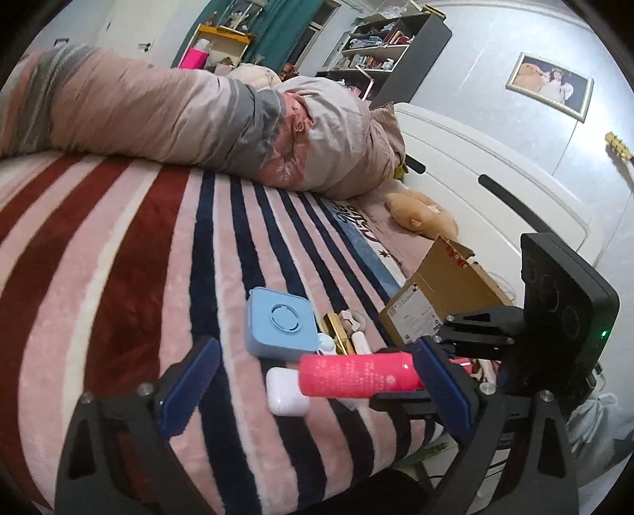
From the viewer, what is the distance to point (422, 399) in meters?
0.121

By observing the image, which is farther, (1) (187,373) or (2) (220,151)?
(2) (220,151)

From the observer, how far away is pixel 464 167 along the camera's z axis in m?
0.894

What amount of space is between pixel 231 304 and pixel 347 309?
0.612 feet

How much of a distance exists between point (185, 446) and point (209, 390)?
0.198ft

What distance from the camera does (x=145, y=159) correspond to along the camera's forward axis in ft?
1.392

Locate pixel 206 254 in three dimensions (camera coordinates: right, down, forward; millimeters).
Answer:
(-155, -19, 319)

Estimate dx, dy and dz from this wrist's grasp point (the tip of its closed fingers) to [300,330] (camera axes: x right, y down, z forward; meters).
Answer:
(-0.017, 0.036, 0.136)

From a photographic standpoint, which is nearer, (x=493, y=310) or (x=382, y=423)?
(x=493, y=310)

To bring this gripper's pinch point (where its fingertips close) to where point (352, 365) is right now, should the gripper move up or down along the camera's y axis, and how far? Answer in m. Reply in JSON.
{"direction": "down", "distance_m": 0.027}

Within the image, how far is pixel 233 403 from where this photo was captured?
186mm

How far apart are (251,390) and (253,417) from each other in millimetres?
29

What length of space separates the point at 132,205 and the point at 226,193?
0.750ft

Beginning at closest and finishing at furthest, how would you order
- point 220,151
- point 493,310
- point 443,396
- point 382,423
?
point 443,396, point 493,310, point 382,423, point 220,151

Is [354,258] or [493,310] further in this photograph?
[354,258]

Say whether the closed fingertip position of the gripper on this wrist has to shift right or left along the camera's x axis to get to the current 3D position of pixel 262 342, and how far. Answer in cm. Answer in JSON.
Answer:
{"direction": "left", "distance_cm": 5.3}

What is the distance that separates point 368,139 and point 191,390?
0.716 metres

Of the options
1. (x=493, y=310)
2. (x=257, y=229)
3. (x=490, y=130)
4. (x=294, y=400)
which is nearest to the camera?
(x=493, y=310)

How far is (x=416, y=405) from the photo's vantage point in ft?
0.396

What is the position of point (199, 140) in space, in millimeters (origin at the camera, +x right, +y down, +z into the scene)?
(-258, -281, 437)

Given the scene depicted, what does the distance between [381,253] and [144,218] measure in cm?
55.3

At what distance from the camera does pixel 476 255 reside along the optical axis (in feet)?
2.661

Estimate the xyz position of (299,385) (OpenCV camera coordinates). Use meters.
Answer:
(-0.011, 0.079, 0.150)

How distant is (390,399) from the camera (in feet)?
0.414

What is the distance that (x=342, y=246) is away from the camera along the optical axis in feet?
1.839

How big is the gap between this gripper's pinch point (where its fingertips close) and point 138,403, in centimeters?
9.6

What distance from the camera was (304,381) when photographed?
0.147m
